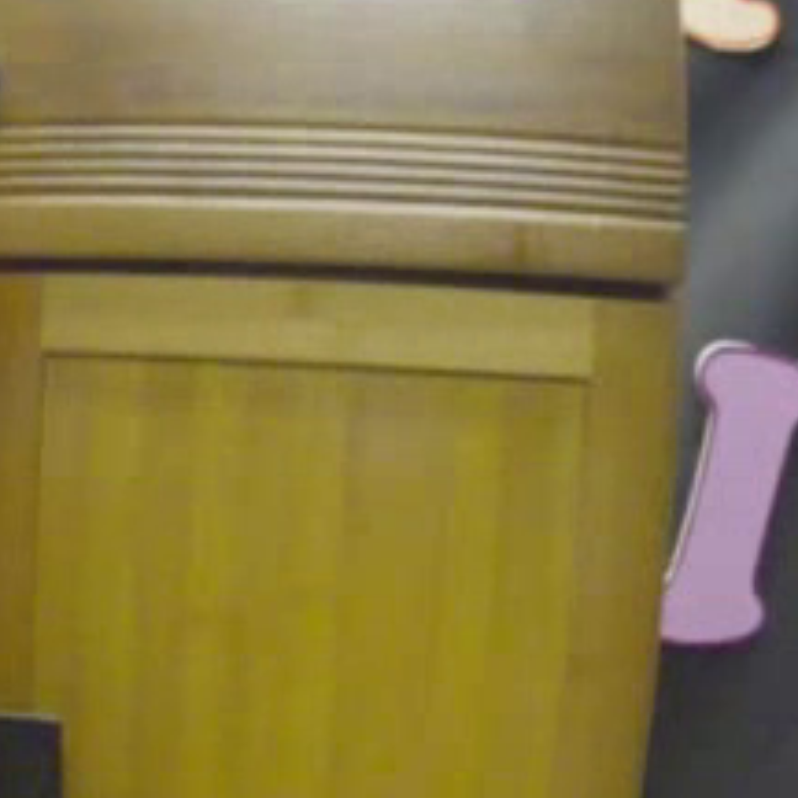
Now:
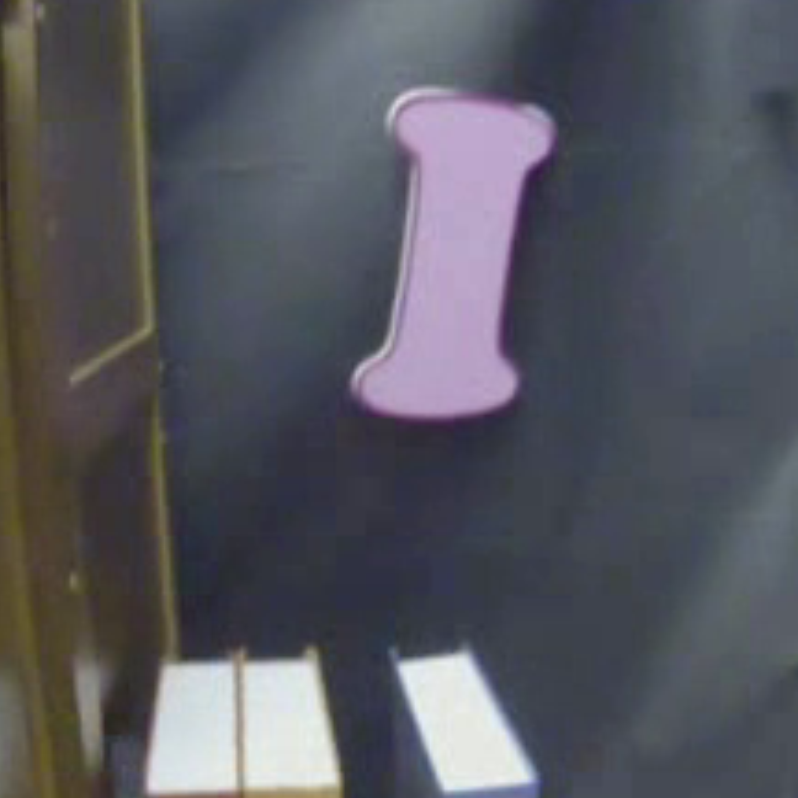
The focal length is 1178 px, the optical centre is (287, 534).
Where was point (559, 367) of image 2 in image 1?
[792, 604]
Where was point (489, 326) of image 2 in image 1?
[749, 565]
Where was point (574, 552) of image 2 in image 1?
[780, 771]
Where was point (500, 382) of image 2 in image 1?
[750, 615]
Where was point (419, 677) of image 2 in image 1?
out of view
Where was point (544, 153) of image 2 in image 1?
out of view
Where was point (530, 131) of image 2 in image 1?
out of view
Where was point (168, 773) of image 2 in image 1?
out of view
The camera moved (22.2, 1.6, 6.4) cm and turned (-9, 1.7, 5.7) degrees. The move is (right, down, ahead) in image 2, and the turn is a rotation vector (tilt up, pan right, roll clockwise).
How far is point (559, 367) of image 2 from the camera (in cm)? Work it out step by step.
Same point in image 1: (792, 604)
Lens distortion: too large to triangulate
Estimated depth ≈ 99.5 cm
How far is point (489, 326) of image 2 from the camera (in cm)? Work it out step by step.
Same point in image 1: (749, 565)
Lens distortion: too large to triangulate
Estimated depth ≈ 97.3 cm
